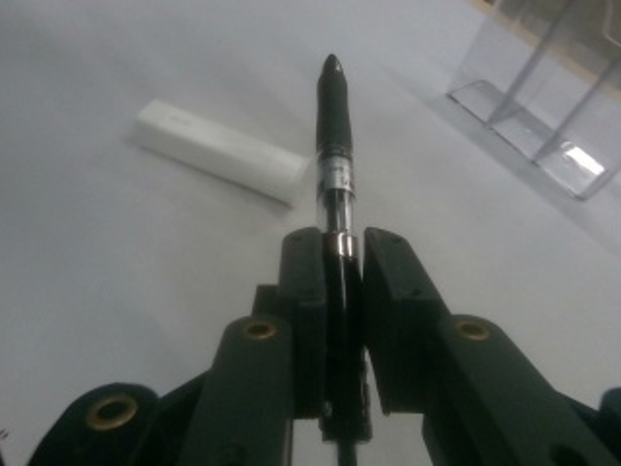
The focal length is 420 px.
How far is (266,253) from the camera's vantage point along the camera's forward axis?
20.1 cm

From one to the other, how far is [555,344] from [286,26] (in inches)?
11.44

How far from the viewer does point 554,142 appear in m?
0.282

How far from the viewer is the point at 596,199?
29.3 cm

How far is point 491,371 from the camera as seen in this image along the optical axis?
60 mm

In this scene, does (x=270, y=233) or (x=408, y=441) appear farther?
(x=270, y=233)

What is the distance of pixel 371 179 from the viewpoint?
0.250m

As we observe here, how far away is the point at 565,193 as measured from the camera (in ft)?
0.946

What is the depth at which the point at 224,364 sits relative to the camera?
0.062 m

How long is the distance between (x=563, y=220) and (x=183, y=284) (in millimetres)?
235

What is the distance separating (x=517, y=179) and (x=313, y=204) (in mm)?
150

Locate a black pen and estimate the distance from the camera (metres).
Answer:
[334, 125], 0.131 metres

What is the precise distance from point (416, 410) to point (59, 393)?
0.424 feet

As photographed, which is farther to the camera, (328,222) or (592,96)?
(592,96)

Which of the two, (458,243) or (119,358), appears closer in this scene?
(119,358)

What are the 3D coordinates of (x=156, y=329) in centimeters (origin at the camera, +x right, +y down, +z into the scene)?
(-6.2, 3.8, 16.6)

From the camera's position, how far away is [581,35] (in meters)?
0.245

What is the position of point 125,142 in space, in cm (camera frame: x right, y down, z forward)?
(-9.8, -4.8, 22.2)
